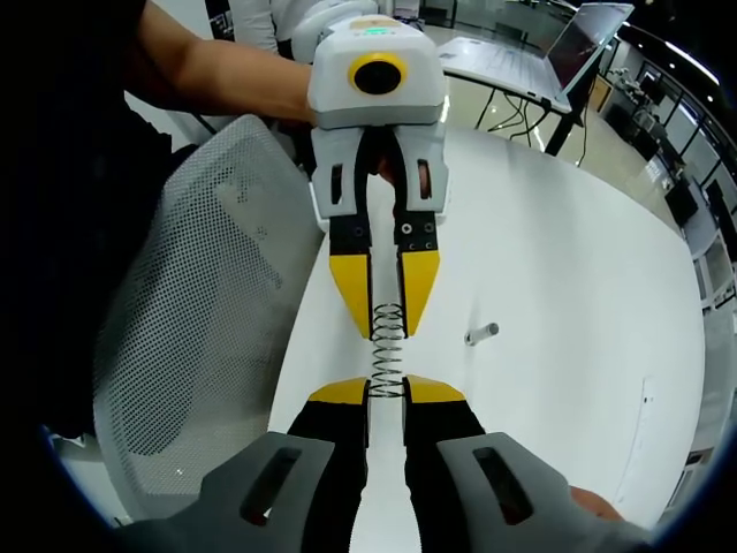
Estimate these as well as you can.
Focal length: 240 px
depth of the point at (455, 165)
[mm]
356 mm
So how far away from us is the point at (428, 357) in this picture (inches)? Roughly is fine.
9 in
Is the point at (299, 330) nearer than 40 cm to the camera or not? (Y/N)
Y
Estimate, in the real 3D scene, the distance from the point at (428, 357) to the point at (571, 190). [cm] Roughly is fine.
42 cm
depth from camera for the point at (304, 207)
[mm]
287 mm
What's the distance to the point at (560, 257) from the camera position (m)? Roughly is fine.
0.28 m
